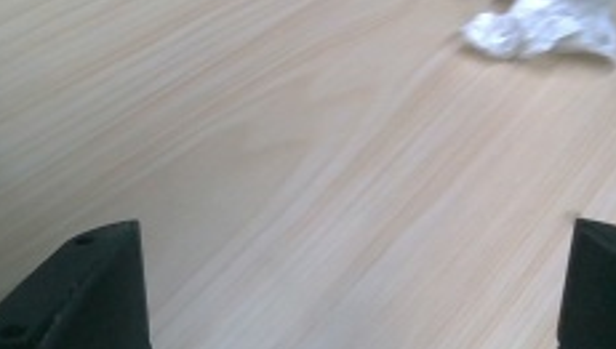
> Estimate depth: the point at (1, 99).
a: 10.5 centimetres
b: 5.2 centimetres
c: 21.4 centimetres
c
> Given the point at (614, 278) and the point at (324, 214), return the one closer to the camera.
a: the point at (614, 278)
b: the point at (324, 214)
a
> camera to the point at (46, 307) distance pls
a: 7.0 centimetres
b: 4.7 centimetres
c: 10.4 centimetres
a
